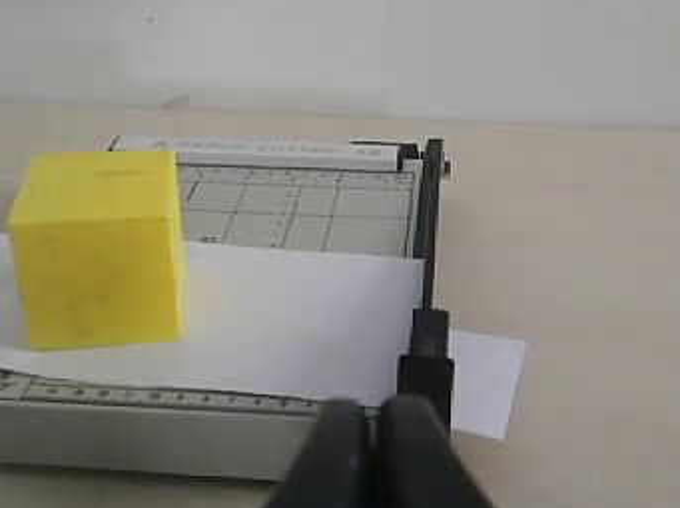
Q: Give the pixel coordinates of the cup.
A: This photo doesn't show any cup.
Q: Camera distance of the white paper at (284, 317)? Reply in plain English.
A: From the look of it, the white paper at (284, 317) is 42.3 cm from the camera.
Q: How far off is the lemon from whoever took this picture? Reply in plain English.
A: The camera can't see the lemon from here.
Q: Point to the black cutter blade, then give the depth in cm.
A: (425, 236), 46.5 cm
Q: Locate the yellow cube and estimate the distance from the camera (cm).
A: (100, 250), 38.7 cm
